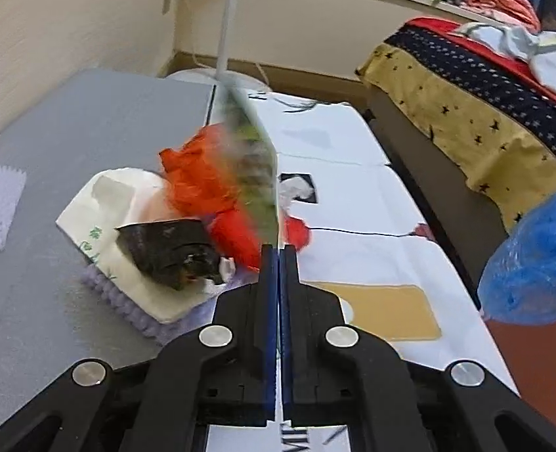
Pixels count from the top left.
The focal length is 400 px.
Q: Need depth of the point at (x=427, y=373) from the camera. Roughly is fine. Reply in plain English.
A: Relative to the camera, the point at (x=427, y=373) sits at a depth of 8 centimeters.
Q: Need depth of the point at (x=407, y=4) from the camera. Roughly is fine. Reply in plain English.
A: Relative to the camera, the point at (x=407, y=4) sits at a depth of 142 centimeters.
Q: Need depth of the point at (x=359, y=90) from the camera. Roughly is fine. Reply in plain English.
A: Relative to the camera, the point at (x=359, y=90) sits at a depth of 160 centimeters.
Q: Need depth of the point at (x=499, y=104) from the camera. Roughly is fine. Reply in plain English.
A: Relative to the camera, the point at (x=499, y=104) sits at a depth of 60 centimeters.
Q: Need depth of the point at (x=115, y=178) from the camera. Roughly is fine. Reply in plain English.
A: Relative to the camera, the point at (x=115, y=178) sits at a depth of 31 centimeters.
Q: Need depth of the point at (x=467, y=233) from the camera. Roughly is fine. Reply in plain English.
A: Relative to the camera, the point at (x=467, y=233) sits at a depth of 67 centimeters.
